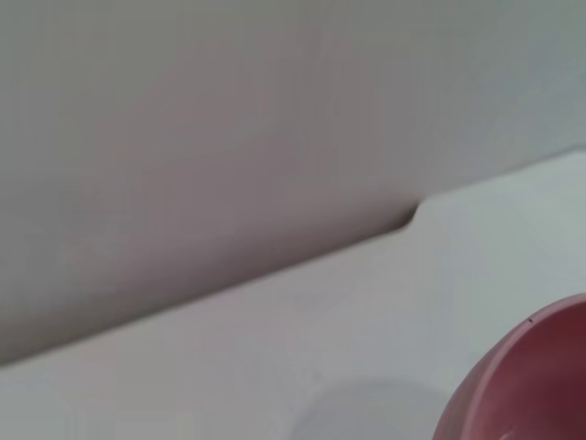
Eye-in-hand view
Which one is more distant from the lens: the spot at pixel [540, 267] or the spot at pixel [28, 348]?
The spot at pixel [540, 267] is more distant.
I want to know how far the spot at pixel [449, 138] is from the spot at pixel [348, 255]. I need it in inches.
It comes to 5.0 in.
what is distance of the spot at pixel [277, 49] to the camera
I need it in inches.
That's 11.4 in.
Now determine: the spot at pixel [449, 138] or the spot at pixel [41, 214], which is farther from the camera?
I'd go with the spot at pixel [449, 138].
